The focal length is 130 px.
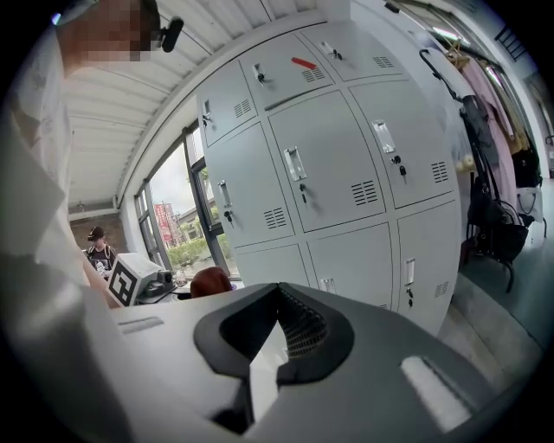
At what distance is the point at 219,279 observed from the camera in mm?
191

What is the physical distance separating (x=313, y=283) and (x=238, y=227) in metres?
0.34

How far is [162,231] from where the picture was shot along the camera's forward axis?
2254mm

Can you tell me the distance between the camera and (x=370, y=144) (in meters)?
0.30

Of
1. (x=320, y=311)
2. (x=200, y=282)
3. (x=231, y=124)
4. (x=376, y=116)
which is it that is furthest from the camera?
(x=231, y=124)

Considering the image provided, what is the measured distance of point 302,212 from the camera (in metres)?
0.40

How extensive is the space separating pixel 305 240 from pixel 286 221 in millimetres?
86

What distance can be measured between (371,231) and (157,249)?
3579mm

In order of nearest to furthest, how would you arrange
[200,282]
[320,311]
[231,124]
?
[320,311] → [200,282] → [231,124]

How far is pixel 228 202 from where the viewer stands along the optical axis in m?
0.48

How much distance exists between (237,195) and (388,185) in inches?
19.27

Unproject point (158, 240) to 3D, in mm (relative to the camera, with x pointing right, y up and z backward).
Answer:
(-2578, -427, -2226)

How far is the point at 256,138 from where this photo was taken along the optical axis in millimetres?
405

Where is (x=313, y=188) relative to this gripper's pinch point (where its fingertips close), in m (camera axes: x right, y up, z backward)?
(0.111, 0.148, -0.268)

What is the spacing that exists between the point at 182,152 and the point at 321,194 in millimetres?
2305

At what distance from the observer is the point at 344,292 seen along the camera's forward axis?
39.2 centimetres

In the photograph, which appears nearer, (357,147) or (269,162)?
(357,147)

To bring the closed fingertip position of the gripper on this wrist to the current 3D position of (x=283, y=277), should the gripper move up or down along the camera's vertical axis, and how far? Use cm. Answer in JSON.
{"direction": "down", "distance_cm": 15.7}

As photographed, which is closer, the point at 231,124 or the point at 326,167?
the point at 326,167

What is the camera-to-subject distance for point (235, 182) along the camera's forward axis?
1.504 ft

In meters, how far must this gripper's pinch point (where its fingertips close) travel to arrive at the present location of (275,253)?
0.35

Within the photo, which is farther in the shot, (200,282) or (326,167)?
(326,167)

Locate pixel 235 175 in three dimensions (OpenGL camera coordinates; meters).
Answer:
(-0.156, 0.166, -0.454)

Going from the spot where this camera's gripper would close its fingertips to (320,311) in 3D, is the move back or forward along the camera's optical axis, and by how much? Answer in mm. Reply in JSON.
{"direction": "back", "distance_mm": 43}

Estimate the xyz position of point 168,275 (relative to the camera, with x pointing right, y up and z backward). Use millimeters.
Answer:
(-208, -104, -193)

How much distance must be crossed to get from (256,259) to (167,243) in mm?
2896

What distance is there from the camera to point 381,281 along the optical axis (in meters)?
0.34
